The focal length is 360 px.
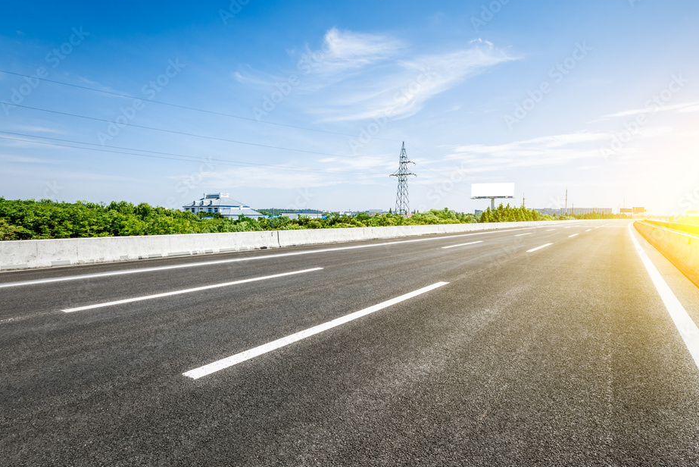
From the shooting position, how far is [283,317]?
186 inches

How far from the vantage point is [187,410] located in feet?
8.02

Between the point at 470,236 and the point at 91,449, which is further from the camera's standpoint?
the point at 470,236

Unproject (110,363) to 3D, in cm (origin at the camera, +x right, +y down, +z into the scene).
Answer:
(-215, 117, 322)

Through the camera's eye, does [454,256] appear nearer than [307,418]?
No

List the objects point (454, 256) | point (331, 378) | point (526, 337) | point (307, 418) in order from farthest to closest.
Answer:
point (454, 256) → point (526, 337) → point (331, 378) → point (307, 418)

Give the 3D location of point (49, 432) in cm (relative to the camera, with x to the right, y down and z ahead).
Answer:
(-185, 123, 219)

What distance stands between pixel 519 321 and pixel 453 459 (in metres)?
3.18

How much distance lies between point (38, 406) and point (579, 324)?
5547 millimetres

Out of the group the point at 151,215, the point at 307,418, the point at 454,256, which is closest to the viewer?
the point at 307,418

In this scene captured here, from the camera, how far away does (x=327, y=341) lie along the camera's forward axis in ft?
12.6

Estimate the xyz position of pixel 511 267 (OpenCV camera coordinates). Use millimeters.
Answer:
(4197, 878, 9499)

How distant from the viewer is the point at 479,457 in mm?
2047

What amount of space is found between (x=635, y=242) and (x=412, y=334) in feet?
67.4

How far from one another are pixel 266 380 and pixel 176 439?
0.84 meters

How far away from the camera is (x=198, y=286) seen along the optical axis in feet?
21.6

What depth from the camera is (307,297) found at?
583 centimetres

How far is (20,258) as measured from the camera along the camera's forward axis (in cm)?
899

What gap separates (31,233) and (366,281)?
20591 mm

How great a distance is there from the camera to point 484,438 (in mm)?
2221

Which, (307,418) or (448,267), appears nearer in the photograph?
(307,418)

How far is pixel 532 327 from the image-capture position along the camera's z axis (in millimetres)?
4514

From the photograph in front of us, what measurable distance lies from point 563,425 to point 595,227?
168 ft
